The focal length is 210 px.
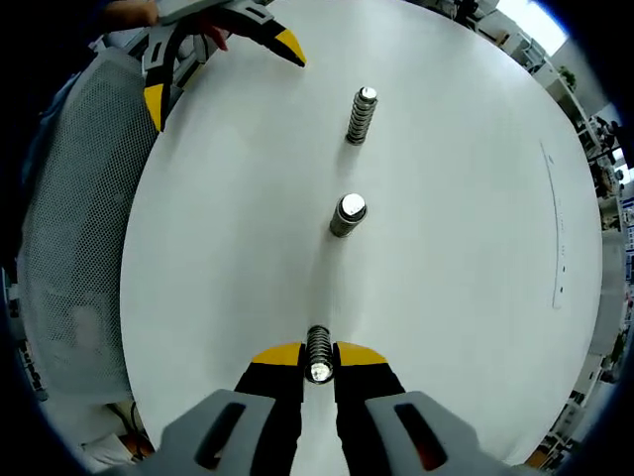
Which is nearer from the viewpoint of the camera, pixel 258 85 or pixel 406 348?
pixel 406 348

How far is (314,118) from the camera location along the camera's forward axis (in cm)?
16.4

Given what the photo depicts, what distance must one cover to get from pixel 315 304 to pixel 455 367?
151mm

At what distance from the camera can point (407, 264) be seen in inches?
6.03

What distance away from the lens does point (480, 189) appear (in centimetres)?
16.1

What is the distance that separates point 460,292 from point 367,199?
11.6 centimetres

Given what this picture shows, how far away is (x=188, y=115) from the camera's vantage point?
16.5 centimetres

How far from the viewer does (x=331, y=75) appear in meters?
0.171

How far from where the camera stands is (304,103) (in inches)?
6.53

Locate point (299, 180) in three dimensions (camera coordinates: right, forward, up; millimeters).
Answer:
(-17, 158, 51)

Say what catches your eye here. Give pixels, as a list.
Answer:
- grey mesh chair (84,279)

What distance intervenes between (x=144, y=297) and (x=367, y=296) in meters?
0.209

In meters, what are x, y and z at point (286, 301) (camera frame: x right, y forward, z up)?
(-0.025, 0.150, -0.042)

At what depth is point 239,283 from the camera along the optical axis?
0.150m

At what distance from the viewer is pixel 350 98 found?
167 mm

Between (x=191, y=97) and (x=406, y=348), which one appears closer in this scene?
(x=406, y=348)

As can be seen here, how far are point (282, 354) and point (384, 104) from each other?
0.224m
